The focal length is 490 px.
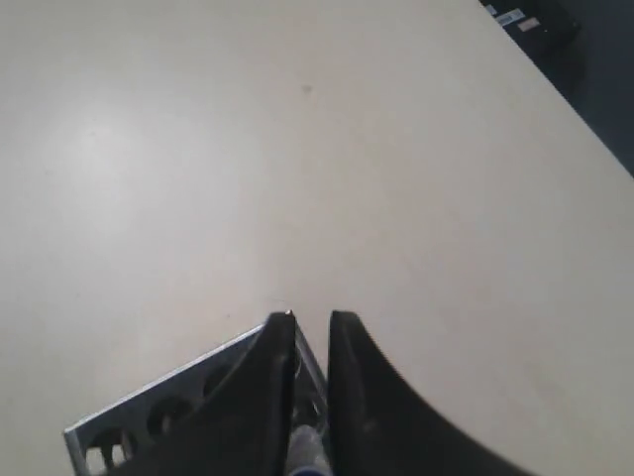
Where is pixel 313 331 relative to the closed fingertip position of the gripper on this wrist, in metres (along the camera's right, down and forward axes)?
(-0.001, 0.042, 0.199)

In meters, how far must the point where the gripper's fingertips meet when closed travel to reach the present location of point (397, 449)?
0.056

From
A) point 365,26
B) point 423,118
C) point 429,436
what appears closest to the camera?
point 429,436

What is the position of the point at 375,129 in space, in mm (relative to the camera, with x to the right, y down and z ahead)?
(48, -70, 388)

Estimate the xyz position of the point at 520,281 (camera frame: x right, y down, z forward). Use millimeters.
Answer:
(144, 44, 346)

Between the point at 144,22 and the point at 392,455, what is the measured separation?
1.412 ft

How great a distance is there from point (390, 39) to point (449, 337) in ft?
0.840

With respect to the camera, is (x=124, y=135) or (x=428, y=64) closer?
(x=124, y=135)

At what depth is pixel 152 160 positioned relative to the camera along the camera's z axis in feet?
1.185

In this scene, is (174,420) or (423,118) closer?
(174,420)

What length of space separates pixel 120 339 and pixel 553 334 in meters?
0.283

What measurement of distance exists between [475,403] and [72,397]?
0.246 m

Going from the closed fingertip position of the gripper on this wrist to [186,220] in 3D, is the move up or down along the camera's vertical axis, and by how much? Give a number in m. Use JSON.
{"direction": "up", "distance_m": 0.030}

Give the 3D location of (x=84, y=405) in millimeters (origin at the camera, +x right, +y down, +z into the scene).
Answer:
(-136, 110, 291)

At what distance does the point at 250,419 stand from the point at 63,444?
10.55 inches

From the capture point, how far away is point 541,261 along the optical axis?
35.3 cm

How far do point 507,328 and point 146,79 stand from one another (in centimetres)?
32.7

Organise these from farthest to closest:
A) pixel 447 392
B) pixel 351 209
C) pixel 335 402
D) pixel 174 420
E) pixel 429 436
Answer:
pixel 351 209, pixel 447 392, pixel 174 420, pixel 335 402, pixel 429 436

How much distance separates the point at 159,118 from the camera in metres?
0.377

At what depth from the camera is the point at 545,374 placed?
12.63 inches

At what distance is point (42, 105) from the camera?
0.373 m

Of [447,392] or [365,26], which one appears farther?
[365,26]

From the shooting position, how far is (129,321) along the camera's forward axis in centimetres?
31.2

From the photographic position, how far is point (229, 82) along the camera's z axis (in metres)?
0.395

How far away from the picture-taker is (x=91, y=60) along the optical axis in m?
0.394

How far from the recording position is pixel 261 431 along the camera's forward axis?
0.227 ft

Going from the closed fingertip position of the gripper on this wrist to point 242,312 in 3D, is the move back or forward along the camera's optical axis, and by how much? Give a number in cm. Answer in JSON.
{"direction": "forward", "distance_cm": 20.0}
